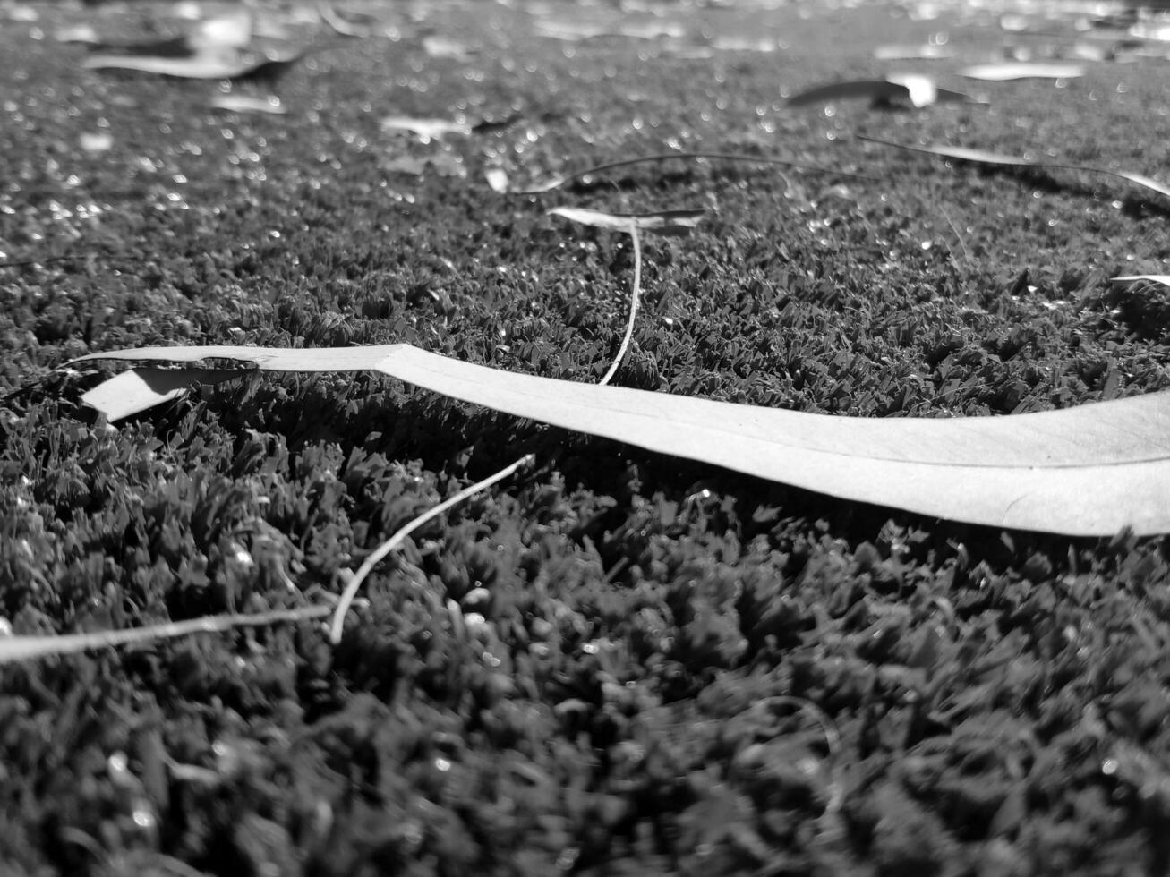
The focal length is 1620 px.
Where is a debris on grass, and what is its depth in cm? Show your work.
Pixel: (661, 159)
Edges: (489, 180), (868, 176)
Apparent span = sqrt((868 - 489)^2 + (180 - 176)^2) = 379 px
Physical span ≈ 9.0 cm
Depth = focal length * physical span / apparent span = 1620 * 9.0 / 379 = 38.5 cm
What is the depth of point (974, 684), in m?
0.233
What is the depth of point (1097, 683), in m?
0.232
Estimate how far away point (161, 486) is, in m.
0.255
